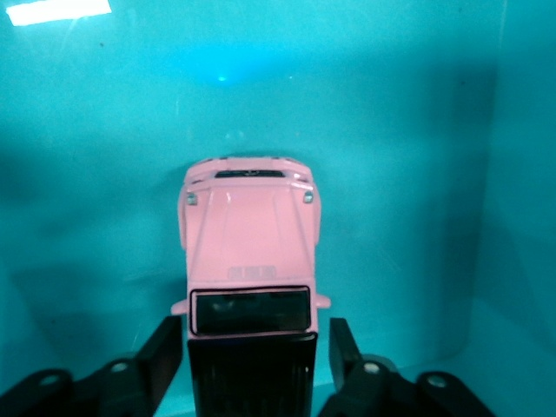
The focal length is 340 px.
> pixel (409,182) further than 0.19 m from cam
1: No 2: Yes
1
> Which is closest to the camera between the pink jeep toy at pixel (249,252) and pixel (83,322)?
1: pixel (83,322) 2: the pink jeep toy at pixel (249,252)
2
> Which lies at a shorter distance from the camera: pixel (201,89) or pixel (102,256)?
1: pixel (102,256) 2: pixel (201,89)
2
